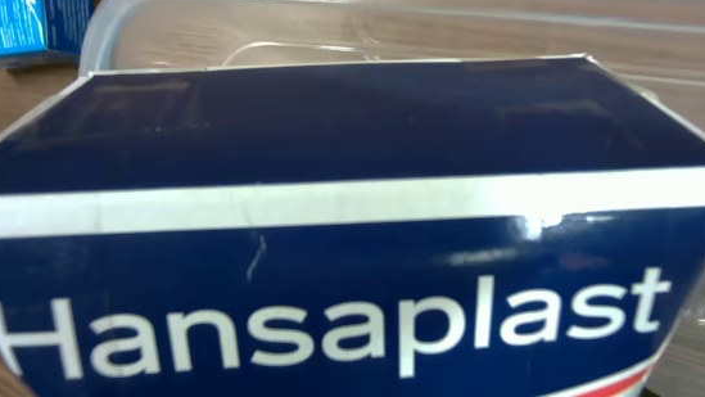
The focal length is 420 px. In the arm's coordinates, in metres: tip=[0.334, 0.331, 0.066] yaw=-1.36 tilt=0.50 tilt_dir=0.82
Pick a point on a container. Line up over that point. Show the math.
Container: at (694, 44)
Spot straight below the gripper: (435, 248)
Offset right in the image ≈ 0.087 m
Offset up in the image ≈ 0.074 m
Image right, in the arm's axes = (cos(yaw), sin(yaw)) = (cos(-1.36), sin(-1.36)) = (0.209, -0.978)
Image up, in the arm's axes = (-sin(yaw), cos(yaw)) = (0.978, 0.209)
Move = offset right × image right + offset up × image up = 0.087 × (0.209, -0.978) + 0.074 × (0.978, 0.209) = (0.091, -0.070) m
Goal = tip + move = (0.334, 0.331) + (0.091, -0.070) = (0.425, 0.261) m
Distance to move = √(0.091² + (-0.070)²) = 0.115 m
Already lined up (within 0.02 m)? 0.115 ≥ 0.02, so no
